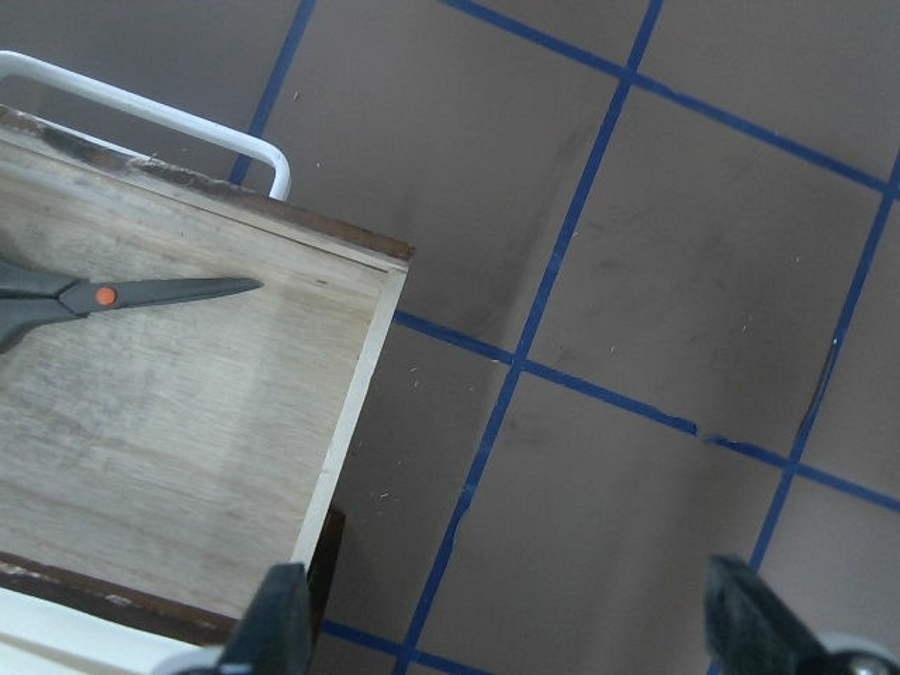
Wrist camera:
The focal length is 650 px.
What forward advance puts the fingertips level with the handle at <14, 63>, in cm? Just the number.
18.8
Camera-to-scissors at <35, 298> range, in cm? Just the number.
34.7
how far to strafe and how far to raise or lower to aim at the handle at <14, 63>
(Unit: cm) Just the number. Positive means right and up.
(-23.8, +18.0)
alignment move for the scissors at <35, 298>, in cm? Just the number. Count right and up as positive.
(-23.6, +6.0)
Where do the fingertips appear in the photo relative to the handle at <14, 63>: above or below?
below
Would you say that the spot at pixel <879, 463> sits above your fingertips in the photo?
yes
